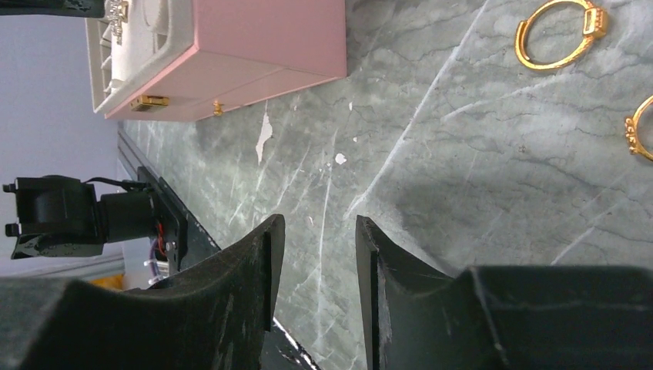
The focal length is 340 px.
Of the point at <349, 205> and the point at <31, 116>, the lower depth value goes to the point at <349, 205>.
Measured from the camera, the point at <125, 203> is 40.9 centimetres away.
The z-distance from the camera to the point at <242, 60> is 13.9 centimetres.
